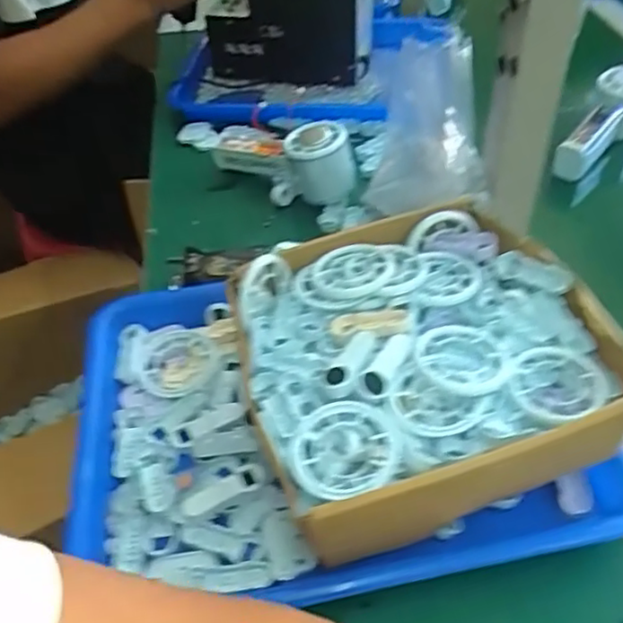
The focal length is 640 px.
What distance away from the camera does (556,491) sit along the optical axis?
0.40 meters

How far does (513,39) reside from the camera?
0.44 meters

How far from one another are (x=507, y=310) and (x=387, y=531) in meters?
0.16

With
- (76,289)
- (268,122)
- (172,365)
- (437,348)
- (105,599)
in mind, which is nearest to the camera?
(105,599)

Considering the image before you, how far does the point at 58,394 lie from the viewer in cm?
95.2

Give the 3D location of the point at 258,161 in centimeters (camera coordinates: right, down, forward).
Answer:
(-5.1, -14.7, 62.4)

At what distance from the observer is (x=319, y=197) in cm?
63.1

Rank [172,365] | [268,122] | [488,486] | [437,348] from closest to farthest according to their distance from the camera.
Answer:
[488,486]
[437,348]
[172,365]
[268,122]

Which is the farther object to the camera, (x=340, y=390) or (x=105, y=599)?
(x=340, y=390)

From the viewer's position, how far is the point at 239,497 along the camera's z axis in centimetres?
40.2

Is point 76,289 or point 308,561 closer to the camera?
point 308,561

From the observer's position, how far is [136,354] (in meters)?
0.49

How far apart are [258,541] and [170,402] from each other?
12.4 cm

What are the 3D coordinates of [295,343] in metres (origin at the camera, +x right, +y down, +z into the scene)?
(-0.010, 0.021, 0.426)

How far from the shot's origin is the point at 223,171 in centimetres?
67.2

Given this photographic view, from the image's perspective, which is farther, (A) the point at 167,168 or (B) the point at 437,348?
(A) the point at 167,168

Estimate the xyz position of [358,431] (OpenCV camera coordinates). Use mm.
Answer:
(27, 68, 365)

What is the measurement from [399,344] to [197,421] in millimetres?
151

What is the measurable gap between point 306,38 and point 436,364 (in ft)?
1.66

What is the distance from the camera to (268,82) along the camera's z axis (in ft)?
2.56

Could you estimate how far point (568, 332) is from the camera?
1.308ft

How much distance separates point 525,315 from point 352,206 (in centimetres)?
25.0

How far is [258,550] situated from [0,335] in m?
0.67
